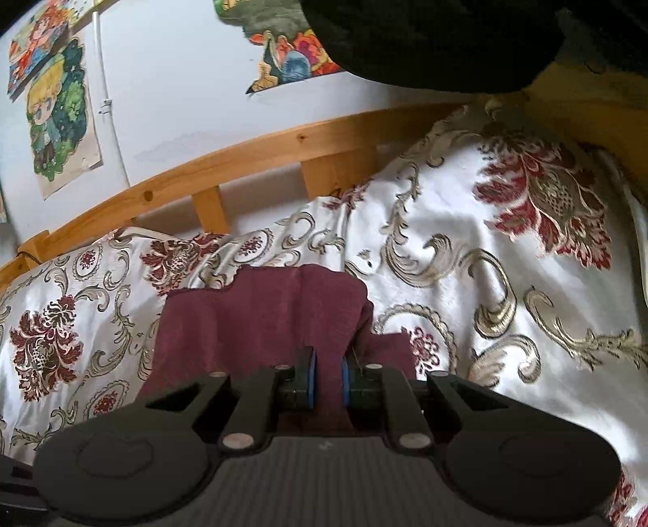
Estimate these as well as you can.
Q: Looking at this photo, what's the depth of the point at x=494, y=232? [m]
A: 0.214 m or so.
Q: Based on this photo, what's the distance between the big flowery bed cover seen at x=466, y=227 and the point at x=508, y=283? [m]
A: 0.069 m
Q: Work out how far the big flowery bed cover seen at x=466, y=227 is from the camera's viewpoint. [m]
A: Around 0.237 m.
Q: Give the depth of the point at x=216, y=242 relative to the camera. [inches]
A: The depth is 17.6 in.
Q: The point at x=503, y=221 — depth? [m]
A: Approximately 0.215 m.
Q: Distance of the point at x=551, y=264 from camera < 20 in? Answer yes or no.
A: yes
